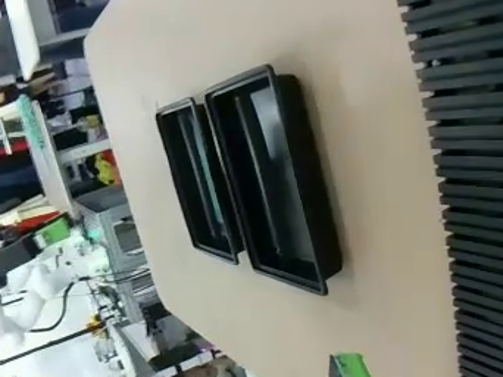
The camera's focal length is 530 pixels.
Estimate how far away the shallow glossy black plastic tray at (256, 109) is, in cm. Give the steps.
Actual size ≈ 19.4 cm
Edge pixels: (246, 72), (306, 289)
Size in the image = sqrt((306 - 246)^2 + (289 - 72)^2) = 225 px
Distance = focal length * actual size / size in the image = 530 * 19.4 / 225 = 45.7 cm
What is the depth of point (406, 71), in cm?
30.0
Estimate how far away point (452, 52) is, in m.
0.239
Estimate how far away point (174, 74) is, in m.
0.650
